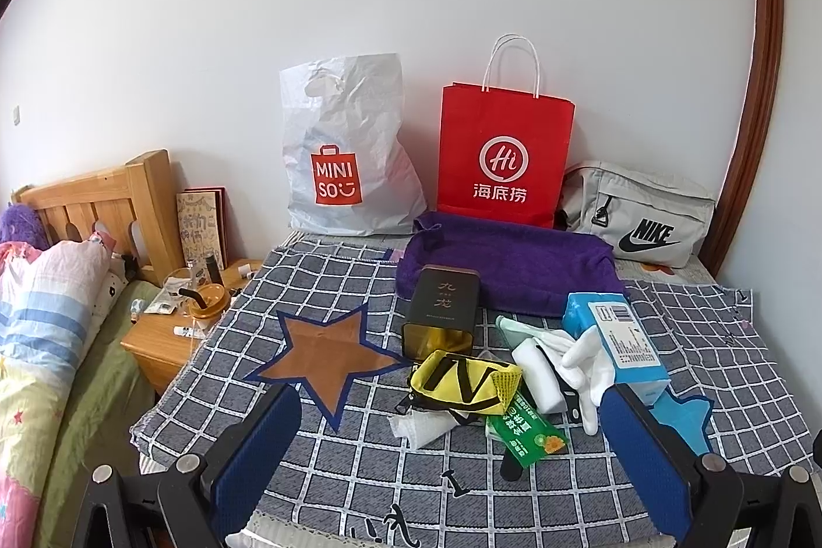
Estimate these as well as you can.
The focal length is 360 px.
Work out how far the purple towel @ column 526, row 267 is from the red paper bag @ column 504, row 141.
About 22.1 centimetres.
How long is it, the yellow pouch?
About 10.5 centimetres.
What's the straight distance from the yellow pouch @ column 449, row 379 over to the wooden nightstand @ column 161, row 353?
About 63.3 centimetres.
